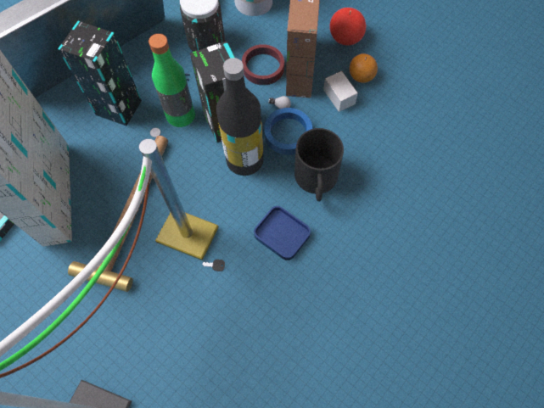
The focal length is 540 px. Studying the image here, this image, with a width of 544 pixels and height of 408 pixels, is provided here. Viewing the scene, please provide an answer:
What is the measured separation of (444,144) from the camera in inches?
43.77

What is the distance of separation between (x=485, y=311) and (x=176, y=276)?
0.574m

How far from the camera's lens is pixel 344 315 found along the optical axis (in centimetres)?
97.4

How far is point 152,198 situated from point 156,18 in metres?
0.431

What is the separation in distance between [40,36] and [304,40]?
1.578 feet

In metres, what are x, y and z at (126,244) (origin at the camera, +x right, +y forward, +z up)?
(-0.272, 1.034, -0.076)

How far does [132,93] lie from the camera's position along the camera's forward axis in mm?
1112

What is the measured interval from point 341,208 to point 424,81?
366 mm

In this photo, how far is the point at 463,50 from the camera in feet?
3.968

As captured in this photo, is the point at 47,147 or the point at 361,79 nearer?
the point at 47,147

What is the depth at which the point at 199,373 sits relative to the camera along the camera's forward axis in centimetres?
93.9

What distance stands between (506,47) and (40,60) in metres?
1.003

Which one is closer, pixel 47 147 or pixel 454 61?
pixel 47 147

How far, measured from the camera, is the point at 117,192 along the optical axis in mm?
1077

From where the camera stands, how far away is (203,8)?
3.583ft

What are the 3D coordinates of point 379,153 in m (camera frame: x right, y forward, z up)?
(0.224, 1.105, 0.106)

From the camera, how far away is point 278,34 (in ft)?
4.037

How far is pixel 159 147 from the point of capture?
1.088m

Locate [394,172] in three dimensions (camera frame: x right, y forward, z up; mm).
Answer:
(250, 1087, 64)

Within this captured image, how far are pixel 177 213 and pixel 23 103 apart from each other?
1.002ft

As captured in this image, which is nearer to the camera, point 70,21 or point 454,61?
point 70,21
